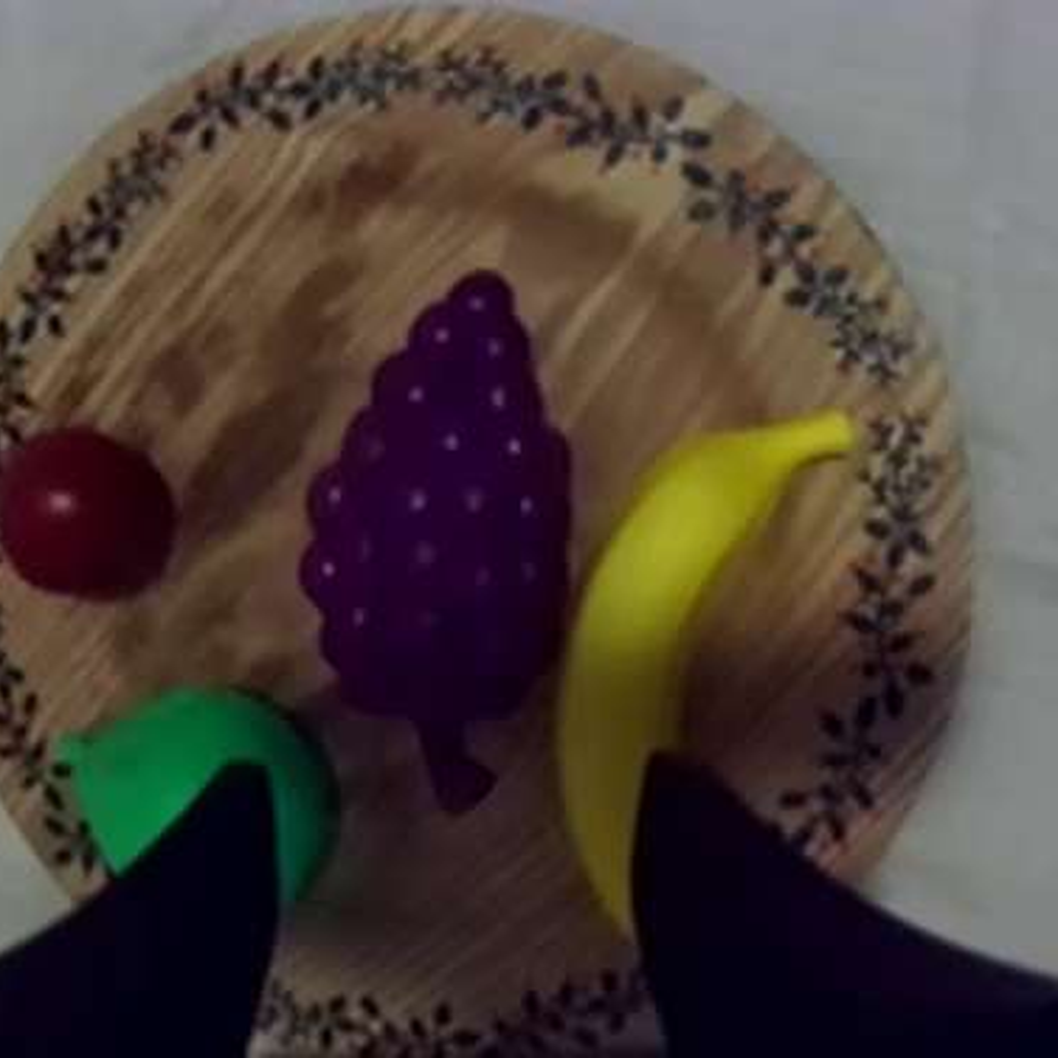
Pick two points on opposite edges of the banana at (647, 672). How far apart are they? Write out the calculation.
Real span ≈ 11.8 cm
Edges: (572, 840), (759, 427)
Apparent span = √((759 − 572)² + (840 − 427)²) = 453 px
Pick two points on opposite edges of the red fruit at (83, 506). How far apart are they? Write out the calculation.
Real span ≈ 4.9 cm
Edges: (83, 429), (83, 595)
Apparent span = 595 − 429 = 166 px
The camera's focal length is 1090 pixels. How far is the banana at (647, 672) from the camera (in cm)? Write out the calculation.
Distance = focal length × real span ÷ apparent span = 1090 × 11.8 ÷ 453 = 28.4 cm
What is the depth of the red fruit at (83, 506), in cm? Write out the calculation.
Distance = focal length × real span ÷ apparent span = 1090 × 4.9 ÷ 166 = 32.2 cm
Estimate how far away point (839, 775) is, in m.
0.283
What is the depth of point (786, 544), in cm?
28.8
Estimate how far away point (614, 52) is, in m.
0.284
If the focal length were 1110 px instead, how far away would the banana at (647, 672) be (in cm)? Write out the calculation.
Distance = focal length × real span ÷ apparent span = 1110 × 11.8 ÷ 453 = 28.9 cm
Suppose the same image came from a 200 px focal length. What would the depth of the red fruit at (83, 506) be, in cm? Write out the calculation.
Distance = focal length × real span ÷ apparent span = 200 × 4.9 ÷ 166 = 5.9 cm
